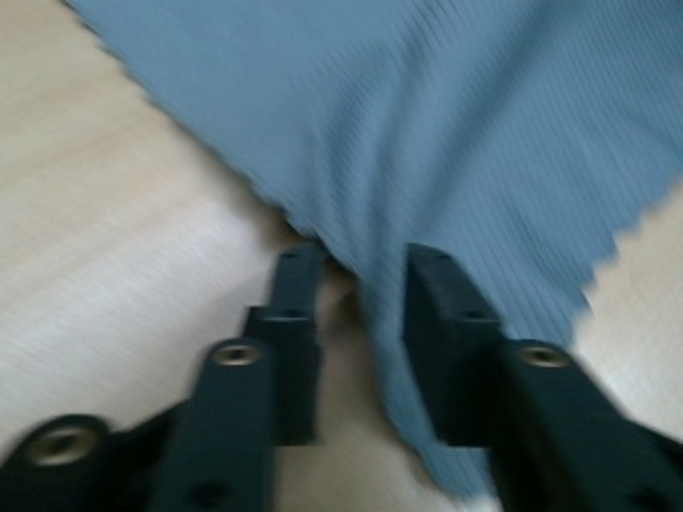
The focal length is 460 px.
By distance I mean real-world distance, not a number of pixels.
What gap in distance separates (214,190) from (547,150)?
98 millimetres

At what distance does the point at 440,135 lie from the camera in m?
0.131

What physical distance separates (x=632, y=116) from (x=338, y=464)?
0.145 m

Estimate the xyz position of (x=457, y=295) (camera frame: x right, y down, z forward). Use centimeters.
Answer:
(2.0, 0.7, 8.1)

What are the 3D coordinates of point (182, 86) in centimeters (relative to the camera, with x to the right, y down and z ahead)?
(-4.7, -5.0, 13.3)

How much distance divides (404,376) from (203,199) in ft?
0.235

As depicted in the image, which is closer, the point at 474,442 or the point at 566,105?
the point at 474,442

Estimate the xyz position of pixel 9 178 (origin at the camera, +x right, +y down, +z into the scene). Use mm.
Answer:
(-90, -21, 120)

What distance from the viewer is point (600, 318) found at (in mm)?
129

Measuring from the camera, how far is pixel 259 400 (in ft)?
0.193

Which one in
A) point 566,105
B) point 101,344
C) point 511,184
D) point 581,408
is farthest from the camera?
point 566,105

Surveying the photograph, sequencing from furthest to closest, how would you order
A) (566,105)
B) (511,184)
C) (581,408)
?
1. (566,105)
2. (511,184)
3. (581,408)

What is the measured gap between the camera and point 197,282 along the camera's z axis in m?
0.117

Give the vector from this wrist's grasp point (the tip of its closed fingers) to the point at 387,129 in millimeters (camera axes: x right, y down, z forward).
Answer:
(9, -42, 14)

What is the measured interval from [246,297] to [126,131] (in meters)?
0.063

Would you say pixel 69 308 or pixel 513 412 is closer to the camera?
pixel 513 412

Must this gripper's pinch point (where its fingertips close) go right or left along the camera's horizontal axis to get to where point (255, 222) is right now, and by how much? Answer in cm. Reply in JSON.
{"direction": "left", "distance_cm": 2.7}

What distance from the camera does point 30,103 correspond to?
13.1 cm

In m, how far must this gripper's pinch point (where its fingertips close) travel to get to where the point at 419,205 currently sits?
0.025

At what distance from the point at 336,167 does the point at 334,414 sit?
0.061 meters

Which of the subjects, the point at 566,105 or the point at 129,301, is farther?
the point at 566,105

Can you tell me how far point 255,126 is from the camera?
0.424 feet

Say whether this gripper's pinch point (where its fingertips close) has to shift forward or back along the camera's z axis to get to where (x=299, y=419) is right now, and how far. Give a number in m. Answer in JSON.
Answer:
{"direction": "back", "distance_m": 0.040}

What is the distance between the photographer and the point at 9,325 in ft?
0.344

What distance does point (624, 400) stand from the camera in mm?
122

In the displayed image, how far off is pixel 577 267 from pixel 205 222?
97 millimetres

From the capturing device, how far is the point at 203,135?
128 mm
